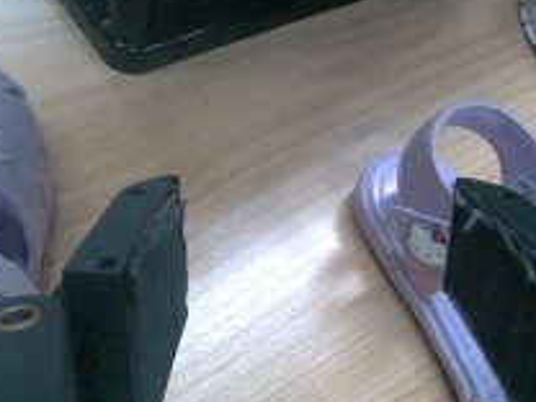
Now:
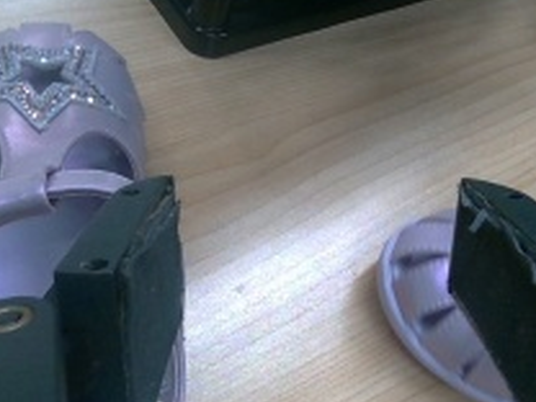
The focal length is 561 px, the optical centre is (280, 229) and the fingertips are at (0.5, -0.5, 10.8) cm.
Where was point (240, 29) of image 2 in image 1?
[166, 40]
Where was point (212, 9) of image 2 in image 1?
[129, 20]
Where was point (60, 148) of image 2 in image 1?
out of view
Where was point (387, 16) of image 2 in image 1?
[335, 15]
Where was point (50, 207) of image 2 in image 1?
out of view
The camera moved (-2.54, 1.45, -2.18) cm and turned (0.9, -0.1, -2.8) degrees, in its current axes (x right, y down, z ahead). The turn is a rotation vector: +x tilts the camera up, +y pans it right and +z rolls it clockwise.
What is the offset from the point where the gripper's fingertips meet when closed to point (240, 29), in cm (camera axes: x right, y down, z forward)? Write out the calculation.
Same point in image 1: (166, 40)
Lens distortion: small
Without the rotation = (166, 40) rotated by (-0.9, 0.1, 2.8) degrees = (177, 45)
Disparity in x = 177 - 240 = -63 px
Pixels from centre = 177 - 280 = -103 px
Depth = (focal length * move right - pixels from centre * move ahead) / disparity = (561 * (-2.54) - (-103) * (-2.18)) / (-63) = (-1424.94 - 224.54) / (-63) = -1649.48 / (-63) = 26.2 cm
Right of the camera = (x - centre x) * depth / focal length = (240 - 280) * 26.2 / 561 = -1.9 cm
Down from the camera = (y - centre y) * depth / focal length = (29 - 229) * 26.2 / 561 = -9.3 cm
Offset = (right, down, depth) - fingertips = (-1.9, -9.3, 26.2) - (0.5, -0.5, 10.8) = (-2.4, -8.8, 15.4) cm
Between the fingers? no
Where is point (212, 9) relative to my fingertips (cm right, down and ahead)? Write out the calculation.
Same point in image 1: (129, 20)
Lens distortion: small
Without the rotation = (129, 20) rotated by (-0.9, 0.1, 2.8) degrees = (141, 23)
Disparity in x = 141 - 212 = -71 px
Pixels from centre = 141 - 280 = -139 px
Depth = (focal length * move right - pixels from centre * move ahead) / disparity = (561 * (-2.54) - (-139) * (-2.18)) / (-71) = (-1424.94 - 303.02) / (-71) = -1727.96 / (-71) = 24.3 cm
Right of the camera = (x - centre x) * depth / focal length = (212 - 280) * 24.3 / 561 = -2.9 cm
Down from the camera = (y - centre y) * depth / focal length = (9 - 229) * 24.3 / 561 = -9.5 cm
Offset = (right, down, depth) - fingertips = (-2.9, -9.5, 24.3) - (0.5, -0.5, 10.8) = (-3.4, -9.0, 13.5) cm
Between the fingers? no
